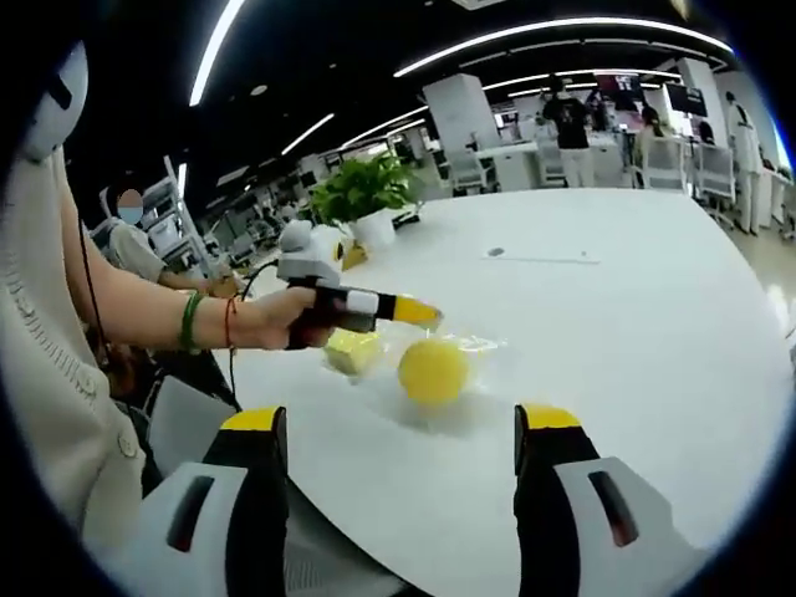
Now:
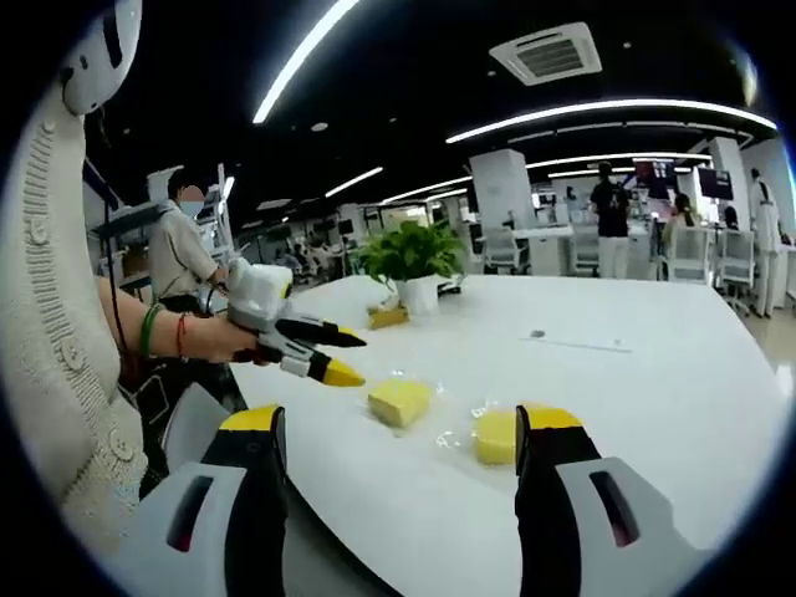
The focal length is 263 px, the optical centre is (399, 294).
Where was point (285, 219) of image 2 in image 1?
[247, 187]
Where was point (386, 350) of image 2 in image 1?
hidden
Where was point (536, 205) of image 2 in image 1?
[499, 125]
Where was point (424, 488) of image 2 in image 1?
[380, 434]
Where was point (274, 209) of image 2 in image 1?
[234, 181]
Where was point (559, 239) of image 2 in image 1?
[524, 154]
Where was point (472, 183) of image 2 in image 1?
[429, 112]
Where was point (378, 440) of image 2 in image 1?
[337, 390]
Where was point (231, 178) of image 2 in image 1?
[184, 164]
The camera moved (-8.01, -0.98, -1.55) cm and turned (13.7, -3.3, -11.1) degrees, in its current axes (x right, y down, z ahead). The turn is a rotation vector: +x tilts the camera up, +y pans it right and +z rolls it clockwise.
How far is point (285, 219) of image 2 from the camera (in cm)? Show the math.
Same point in image 1: (247, 187)
Lens distortion: too large to triangulate
Estimated depth ≈ 537.6 cm
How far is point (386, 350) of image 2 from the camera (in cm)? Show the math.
Same point in image 1: hidden, so can't triangulate
Estimated depth ≈ 69.3 cm
